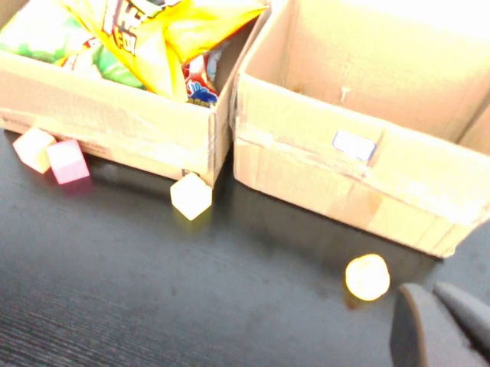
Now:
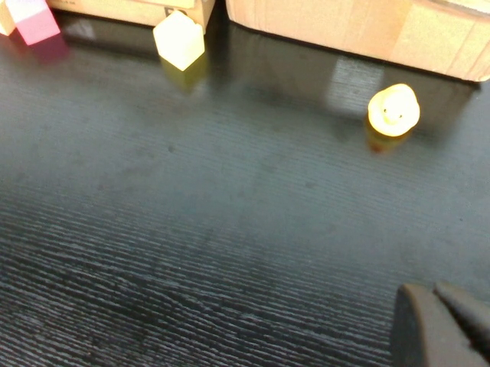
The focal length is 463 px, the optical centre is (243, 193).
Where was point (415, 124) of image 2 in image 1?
[385, 292]
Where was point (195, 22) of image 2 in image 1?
[206, 184]
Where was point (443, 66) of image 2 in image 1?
[411, 241]
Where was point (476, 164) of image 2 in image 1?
hidden
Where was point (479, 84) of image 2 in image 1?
[442, 258]
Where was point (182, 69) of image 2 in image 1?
[190, 219]
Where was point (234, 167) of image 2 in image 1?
[227, 314]
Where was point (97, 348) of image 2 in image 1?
out of view
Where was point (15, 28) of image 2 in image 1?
[50, 168]
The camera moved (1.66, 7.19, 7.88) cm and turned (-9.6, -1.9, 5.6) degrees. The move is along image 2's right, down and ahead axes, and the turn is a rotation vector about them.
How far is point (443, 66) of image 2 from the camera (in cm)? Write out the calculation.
Match in image 1: (411, 241)
Lens distortion: small
Corrected for the turn = (411, 241) rotated by (9.6, 1.9, -5.6) degrees = (429, 146)
Disparity in y = 146 - 66 = 80 px
Pixels from centre = 146 - 193 = -47 px
Depth = (focal length × move down - pixels from centre × move ahead) / disparity = (463 × 7.19 - (-47) × 7.88) / 80 = (3328.97 - (-370.36)) / 80 = 3699.33 / 80 = 46.2 cm
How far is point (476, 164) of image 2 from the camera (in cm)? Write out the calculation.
Match in image 1: hidden, so can't triangulate
Depth ≈ 44.4 cm
